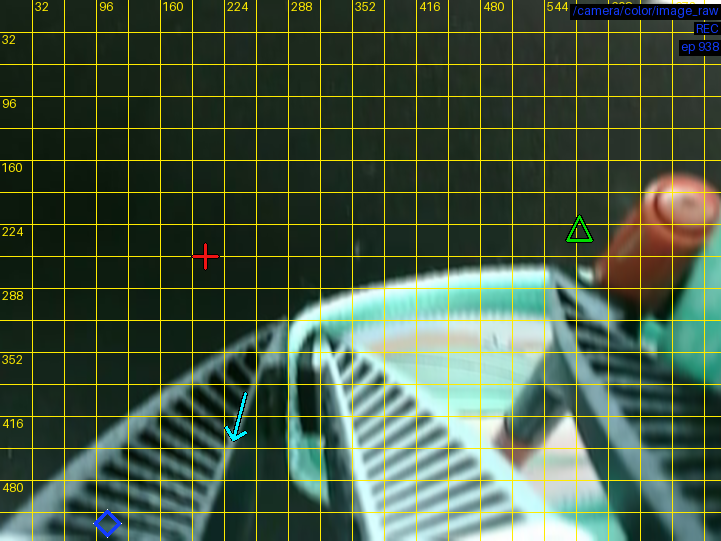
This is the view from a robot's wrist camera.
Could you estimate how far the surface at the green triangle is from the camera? 30.2 centimetres
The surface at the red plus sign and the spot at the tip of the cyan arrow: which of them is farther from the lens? The surface at the red plus sign
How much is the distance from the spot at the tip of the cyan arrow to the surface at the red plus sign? 18.8 centimetres
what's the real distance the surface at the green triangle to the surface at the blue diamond 25.5 centimetres
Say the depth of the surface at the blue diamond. 8.3 centimetres
